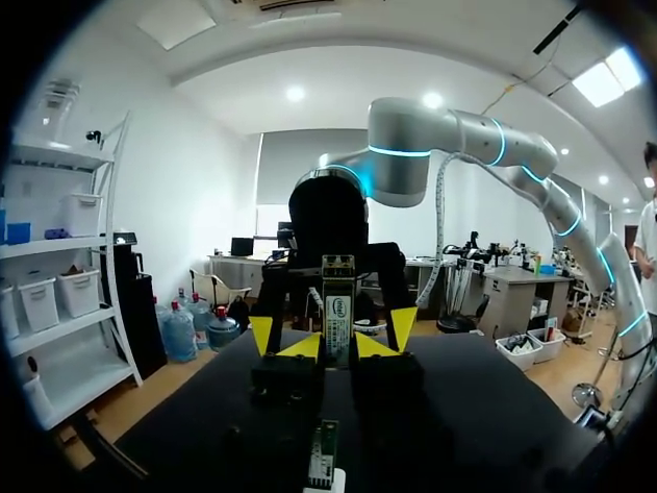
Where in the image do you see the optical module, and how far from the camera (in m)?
(338, 306), 0.100 m

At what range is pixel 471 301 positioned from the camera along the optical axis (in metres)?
1.86

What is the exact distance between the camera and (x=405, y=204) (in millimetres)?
320

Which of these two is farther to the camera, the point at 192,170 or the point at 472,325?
the point at 192,170

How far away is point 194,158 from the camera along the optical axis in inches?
79.93

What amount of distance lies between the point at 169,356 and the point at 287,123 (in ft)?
10.02

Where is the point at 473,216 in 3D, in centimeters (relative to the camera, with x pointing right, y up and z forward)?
(198.9, 43.1, 252.8)

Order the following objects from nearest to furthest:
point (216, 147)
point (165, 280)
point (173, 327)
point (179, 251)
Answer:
point (173, 327) → point (165, 280) → point (179, 251) → point (216, 147)

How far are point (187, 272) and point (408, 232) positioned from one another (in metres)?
2.75

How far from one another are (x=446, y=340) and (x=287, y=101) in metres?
2.66

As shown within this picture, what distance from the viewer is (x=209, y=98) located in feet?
5.89

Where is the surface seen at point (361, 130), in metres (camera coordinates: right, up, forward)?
(0.460, 1.653, 2.794)

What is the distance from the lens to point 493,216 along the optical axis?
8.020ft

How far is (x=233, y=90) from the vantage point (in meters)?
1.75

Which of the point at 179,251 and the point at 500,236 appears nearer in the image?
the point at 179,251

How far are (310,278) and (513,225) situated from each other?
11.473 ft

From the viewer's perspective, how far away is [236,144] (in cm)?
281.8

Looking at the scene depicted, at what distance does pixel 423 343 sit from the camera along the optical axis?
49.5cm
